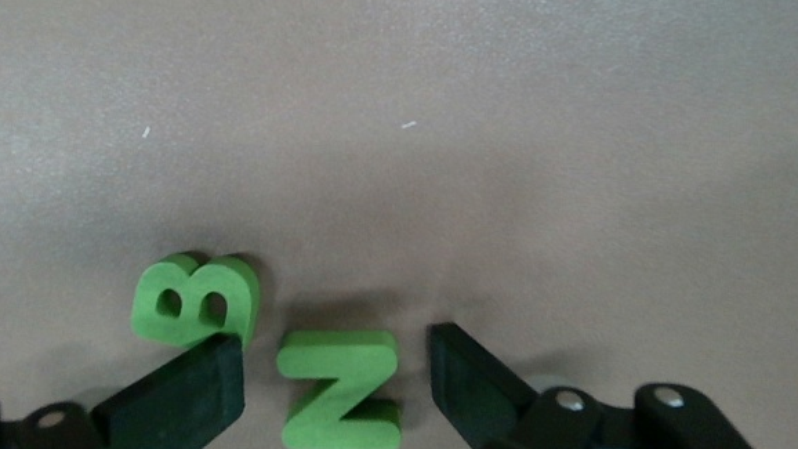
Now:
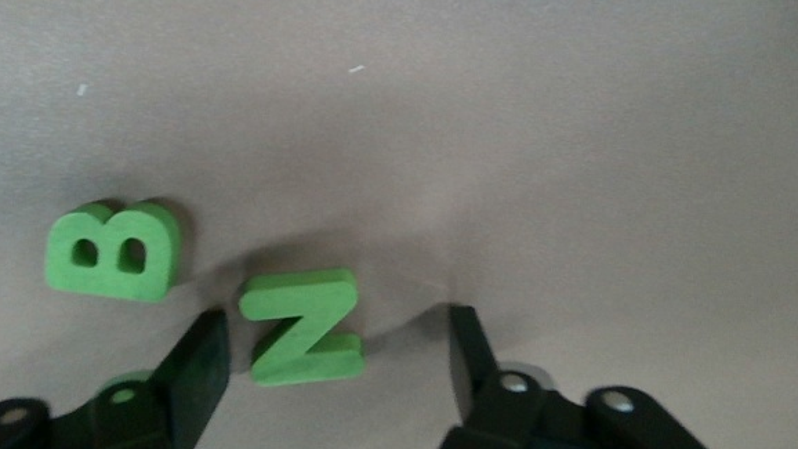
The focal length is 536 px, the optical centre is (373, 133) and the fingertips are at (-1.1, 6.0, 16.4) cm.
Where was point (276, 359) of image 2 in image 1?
[309, 423]
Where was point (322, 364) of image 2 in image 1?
[357, 433]
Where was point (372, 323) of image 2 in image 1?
[413, 394]
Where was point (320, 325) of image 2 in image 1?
[356, 390]
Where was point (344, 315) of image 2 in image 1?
[383, 382]
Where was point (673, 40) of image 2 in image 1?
[756, 108]
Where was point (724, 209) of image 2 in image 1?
out of view
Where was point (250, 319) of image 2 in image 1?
[286, 376]
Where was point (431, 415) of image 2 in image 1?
out of view
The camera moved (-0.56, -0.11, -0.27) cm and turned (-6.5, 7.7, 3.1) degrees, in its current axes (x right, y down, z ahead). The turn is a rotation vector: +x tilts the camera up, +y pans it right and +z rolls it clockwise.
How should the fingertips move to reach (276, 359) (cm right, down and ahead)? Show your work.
Same point in image 1: (309, 423)
Lens distortion: small
Without the rotation = (309, 423) rotated by (6.5, -7.7, -3.1) degrees = (254, 359)
Disparity in x = 254 − 276 = -22 px
Pixels from centre = 254 − 373 = -119 px
Depth = (focal length × move right − pixels from centre × move ahead) ÷ disparity = (536 × (-0.56) − (-119) × (-0.27)) ÷ (-22) = (-300.16 − 32.13) ÷ (-22) = -332.29 ÷ (-22) = 15.1 cm
Right of the camera = (x − centre x) × depth ÷ focal length = (276 − 373) × 15.1 ÷ 536 = -2.7 cm
Down from the camera = (y − centre y) × depth ÷ focal length = (359 − 133) × 15.1 ÷ 536 = 6.4 cm
Offset = (right, down, depth) − fingertips = (-2.7, 6.4, 15.1) − (-1.1, 6.0, 16.4) = (-1.6, 0.4, -1.3) cm
Would closing now pinch that exact spot? yes
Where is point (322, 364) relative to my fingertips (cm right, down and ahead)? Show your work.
Same point in image 1: (357, 433)
Lens distortion: small
Without the rotation = (357, 433) rotated by (6.5, -7.7, -3.1) degrees = (301, 363)
Disparity in x = 301 − 322 = -21 px
Pixels from centre = 301 − 373 = -72 px
Depth = (focal length × move right − pixels from centre × move ahead) ÷ disparity = (536 × (-0.56) − (-72) × (-0.27)) ÷ (-21) = (-300.16 − 19.44) ÷ (-21) = -319.6 ÷ (-21) = 15.2 cm
Right of the camera = (x − centre x) × depth ÷ focal length = (322 − 373) × 15.2 ÷ 536 = -1.4 cm
Down from the camera = (y − centre y) × depth ÷ focal length = (364 − 133) × 15.2 ÷ 536 = 6.6 cm
Offset = (right, down, depth) − fingertips = (-1.4, 6.6, 15.2) − (-1.1, 6.0, 16.4) = (-0.3, 0.6, -1.2) cm
Would closing now pinch that exact spot? yes
